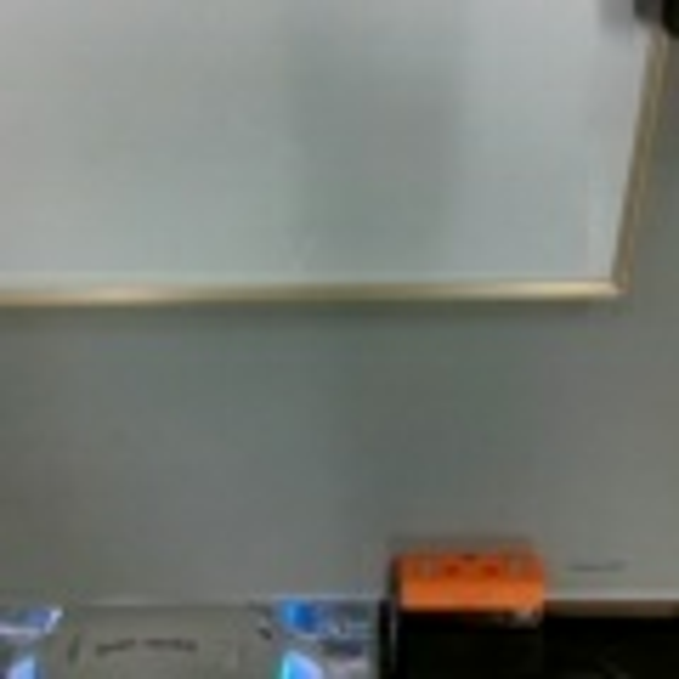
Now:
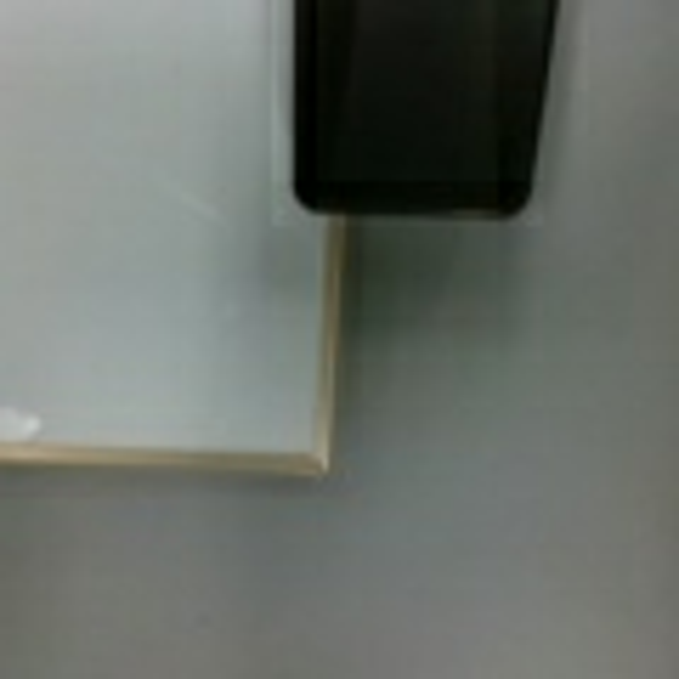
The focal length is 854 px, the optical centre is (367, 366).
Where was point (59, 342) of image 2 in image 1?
[399, 193]
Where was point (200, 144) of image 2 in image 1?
out of view
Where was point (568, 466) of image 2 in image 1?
out of view
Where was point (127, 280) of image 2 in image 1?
[462, 131]
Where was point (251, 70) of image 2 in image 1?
out of view
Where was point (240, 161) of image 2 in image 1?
[571, 10]
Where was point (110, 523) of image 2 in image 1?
[418, 358]
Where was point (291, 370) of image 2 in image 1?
[595, 204]
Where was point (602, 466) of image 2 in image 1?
out of view
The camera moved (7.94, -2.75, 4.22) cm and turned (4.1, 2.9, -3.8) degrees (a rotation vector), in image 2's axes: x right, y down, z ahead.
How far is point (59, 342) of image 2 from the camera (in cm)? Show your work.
Same point in image 1: (399, 193)
Lens distortion: small
With the camera's turn undone = (399, 193) rotated by (-4.1, -2.9, 3.8) degrees = (365, 257)
Shift in x = 365 − 59 = 306 px
Pixels from centre = 365 − 367 = -2 px
Depth = (focal length × move right − pixels from centre × move ahead) ÷ shift = (854 × 7.94 − (-2) × 4.22) ÷ 306 = (6780.76 − (-8.44)) ÷ 306 = 6789.2 ÷ 306 = 22.2 cm
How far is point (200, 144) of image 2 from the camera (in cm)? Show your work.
Same point in image 1: out of view, so can't triangulate
Depth ≈ 20.2 cm
